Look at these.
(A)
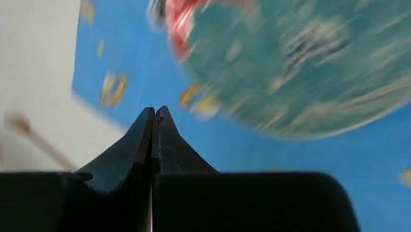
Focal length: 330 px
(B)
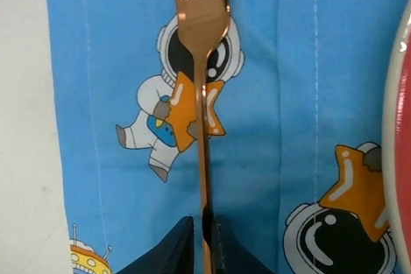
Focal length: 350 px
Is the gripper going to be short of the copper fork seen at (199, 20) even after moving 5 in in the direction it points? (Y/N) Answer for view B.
N
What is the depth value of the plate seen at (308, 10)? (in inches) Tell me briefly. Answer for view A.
I'd estimate 9.7 in.
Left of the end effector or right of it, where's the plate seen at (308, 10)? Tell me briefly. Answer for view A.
Should be right.
